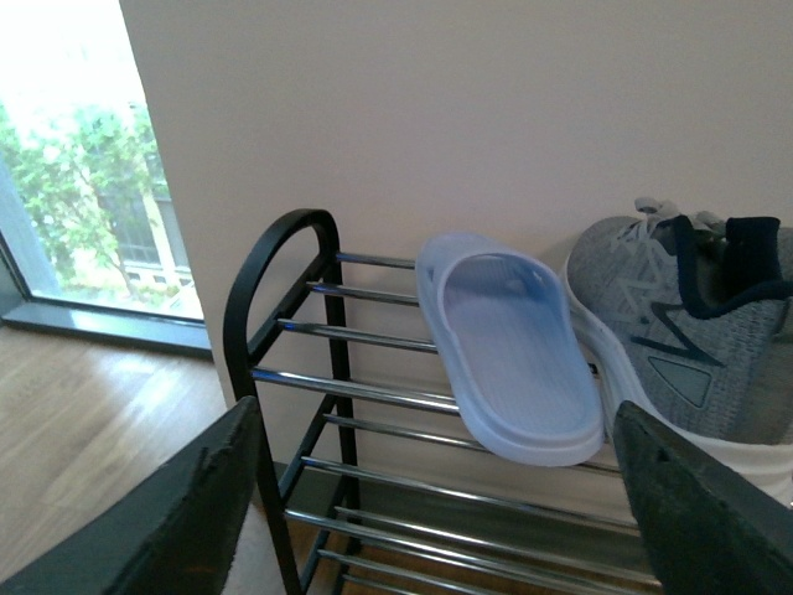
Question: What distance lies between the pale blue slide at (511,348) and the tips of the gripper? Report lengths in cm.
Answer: It measures 24.3 cm.

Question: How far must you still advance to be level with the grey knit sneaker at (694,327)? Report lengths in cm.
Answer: That'd be 11.8 cm.

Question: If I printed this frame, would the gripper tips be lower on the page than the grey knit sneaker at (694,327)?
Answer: Yes.

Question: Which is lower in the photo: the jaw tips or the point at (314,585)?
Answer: In the photo, the point at (314,585) appears lower than the jaw tips.

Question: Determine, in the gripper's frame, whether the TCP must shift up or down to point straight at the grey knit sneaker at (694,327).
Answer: Go down.

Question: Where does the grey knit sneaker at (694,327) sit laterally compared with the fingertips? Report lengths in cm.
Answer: Estimate: 13.1 cm to the right.

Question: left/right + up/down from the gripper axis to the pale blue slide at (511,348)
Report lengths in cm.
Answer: Move 6.8 cm to the right and 12.4 cm down.

